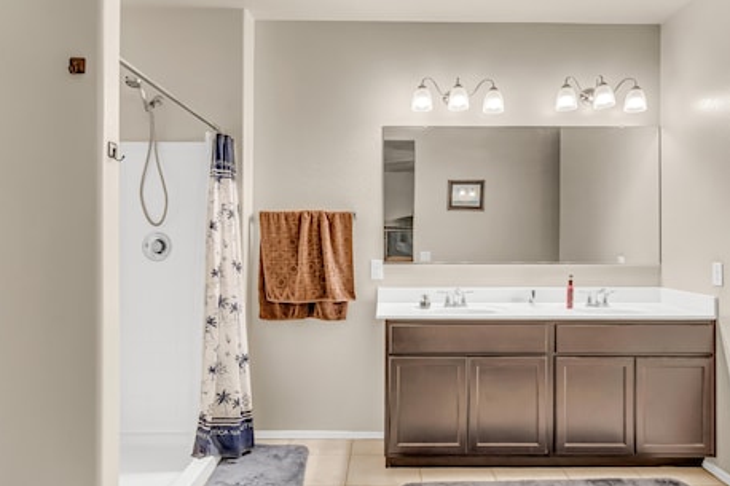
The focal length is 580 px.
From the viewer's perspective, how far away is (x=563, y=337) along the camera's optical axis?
3025 mm

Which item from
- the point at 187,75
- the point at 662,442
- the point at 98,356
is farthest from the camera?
the point at 187,75

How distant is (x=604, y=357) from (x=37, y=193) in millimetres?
2660

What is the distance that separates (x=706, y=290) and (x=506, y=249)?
44.3 inches

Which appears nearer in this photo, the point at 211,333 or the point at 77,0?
the point at 77,0

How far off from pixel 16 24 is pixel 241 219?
1.92 m

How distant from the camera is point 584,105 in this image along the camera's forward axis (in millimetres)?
3626

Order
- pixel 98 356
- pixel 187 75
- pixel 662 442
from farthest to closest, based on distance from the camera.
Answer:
pixel 187 75 → pixel 662 442 → pixel 98 356

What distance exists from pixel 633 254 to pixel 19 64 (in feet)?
10.8

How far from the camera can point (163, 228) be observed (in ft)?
11.7

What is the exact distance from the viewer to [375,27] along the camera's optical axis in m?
3.66

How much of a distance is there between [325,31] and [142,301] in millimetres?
1989

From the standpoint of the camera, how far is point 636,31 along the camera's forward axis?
3.62 m

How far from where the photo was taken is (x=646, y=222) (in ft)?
11.7

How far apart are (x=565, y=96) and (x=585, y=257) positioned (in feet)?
3.24

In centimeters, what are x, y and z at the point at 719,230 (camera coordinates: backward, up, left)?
(-292, 7, -184)

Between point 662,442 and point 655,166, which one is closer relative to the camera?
point 662,442

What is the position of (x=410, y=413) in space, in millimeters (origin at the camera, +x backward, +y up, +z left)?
(-3032, -905, -243)

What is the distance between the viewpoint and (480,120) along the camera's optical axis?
365cm

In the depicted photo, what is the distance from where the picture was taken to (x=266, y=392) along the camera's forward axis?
11.8 ft

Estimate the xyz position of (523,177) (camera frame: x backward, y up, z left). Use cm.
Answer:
(-357, 40, -98)

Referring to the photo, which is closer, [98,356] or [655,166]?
[98,356]

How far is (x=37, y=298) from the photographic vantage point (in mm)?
1612
